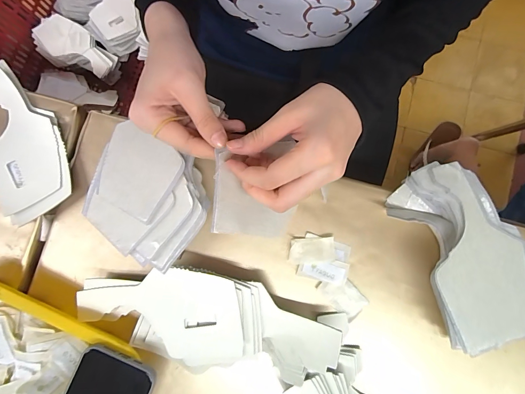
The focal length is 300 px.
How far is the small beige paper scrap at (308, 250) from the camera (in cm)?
35.5
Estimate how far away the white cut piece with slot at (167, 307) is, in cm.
33.1
